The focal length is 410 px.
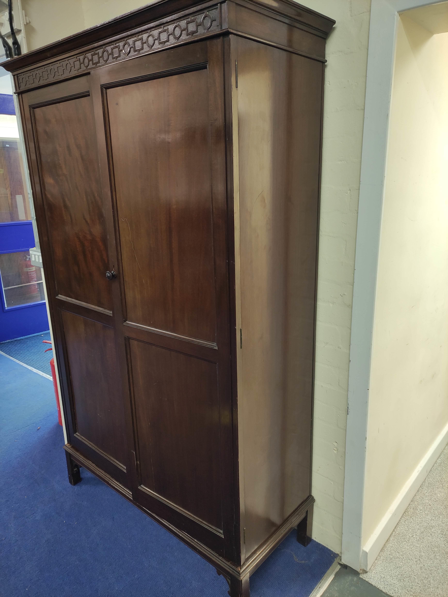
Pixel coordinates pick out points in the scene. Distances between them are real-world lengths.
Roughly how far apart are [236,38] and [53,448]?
2.40 meters

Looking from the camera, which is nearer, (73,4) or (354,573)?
(354,573)

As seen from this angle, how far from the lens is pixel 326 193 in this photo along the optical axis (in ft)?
4.86

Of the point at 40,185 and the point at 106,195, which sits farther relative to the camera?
the point at 40,185

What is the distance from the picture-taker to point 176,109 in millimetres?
1212

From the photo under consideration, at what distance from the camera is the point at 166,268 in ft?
4.53

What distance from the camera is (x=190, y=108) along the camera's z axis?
1178 millimetres

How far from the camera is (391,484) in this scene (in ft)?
6.02

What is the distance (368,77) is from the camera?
1305mm

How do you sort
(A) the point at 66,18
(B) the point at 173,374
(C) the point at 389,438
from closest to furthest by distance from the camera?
(B) the point at 173,374 < (C) the point at 389,438 < (A) the point at 66,18

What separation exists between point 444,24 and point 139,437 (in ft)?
6.01

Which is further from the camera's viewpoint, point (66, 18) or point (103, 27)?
point (66, 18)

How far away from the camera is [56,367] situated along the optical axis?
88.0 inches

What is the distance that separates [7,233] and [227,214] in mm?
3686

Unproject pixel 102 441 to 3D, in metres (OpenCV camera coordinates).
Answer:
(-0.58, 0.68, 1.95)

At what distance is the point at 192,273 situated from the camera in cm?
131

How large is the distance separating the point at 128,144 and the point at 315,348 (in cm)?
101

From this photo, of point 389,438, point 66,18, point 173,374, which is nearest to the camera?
point 173,374

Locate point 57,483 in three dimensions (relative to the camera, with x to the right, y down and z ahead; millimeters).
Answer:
(-898, 1000, 2229)

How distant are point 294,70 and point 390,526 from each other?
73.4 inches

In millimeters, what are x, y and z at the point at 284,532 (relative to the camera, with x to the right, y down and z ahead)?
(234, 910, 1604)

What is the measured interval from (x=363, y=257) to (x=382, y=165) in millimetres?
305

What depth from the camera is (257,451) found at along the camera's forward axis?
141cm
